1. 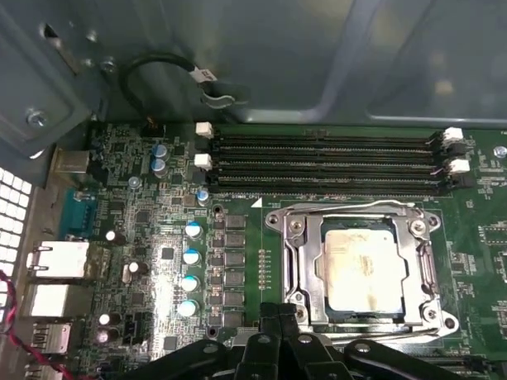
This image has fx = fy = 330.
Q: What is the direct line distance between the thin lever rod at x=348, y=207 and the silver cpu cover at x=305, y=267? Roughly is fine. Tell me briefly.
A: Around 0.04 meters, point to point.
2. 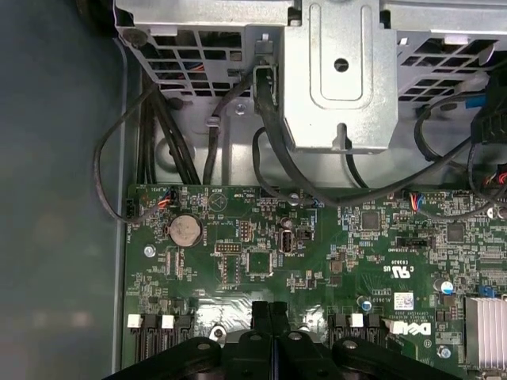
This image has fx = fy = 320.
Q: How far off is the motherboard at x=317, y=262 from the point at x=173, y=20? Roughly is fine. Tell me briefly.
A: Approximately 0.16 meters.
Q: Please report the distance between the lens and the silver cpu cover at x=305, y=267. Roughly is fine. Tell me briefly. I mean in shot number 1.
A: It's about 0.18 meters away.
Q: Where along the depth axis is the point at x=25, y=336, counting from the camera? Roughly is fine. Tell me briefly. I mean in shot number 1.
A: Its depth is about 0.15 meters.
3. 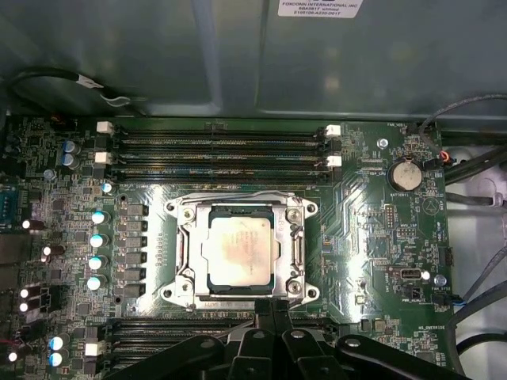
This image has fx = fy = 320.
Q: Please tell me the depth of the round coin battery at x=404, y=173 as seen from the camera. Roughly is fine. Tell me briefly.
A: Somewhere near 0.21 meters.
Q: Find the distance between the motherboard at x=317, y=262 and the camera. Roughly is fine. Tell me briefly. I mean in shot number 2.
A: It's about 0.21 meters away.
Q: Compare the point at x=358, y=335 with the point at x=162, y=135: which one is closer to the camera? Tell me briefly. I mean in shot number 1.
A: The point at x=358, y=335, it seems.
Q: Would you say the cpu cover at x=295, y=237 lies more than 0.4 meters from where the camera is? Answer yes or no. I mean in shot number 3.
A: No
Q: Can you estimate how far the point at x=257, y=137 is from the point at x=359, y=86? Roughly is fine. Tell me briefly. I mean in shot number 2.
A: Straight line: 0.10 meters.
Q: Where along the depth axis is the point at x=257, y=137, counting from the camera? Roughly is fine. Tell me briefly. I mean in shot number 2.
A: 0.22 meters, roughly.
